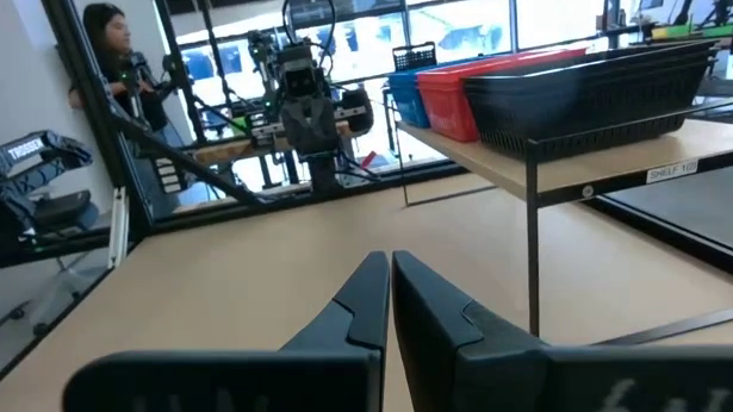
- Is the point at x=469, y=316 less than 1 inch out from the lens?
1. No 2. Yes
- 1
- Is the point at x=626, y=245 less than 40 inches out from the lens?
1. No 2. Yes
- 2
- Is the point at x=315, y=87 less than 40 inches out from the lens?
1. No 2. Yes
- 2
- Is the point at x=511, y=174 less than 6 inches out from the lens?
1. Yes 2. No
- 2
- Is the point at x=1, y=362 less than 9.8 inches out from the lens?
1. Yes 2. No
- 2
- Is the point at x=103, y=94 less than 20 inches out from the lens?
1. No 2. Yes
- 1
